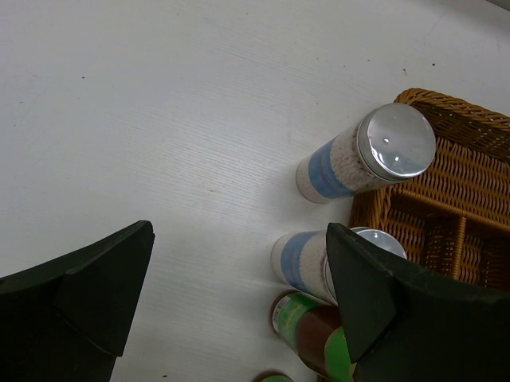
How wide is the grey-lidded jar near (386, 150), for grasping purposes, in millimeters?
52 millimeters

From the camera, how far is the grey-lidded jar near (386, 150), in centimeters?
22.0 centimeters

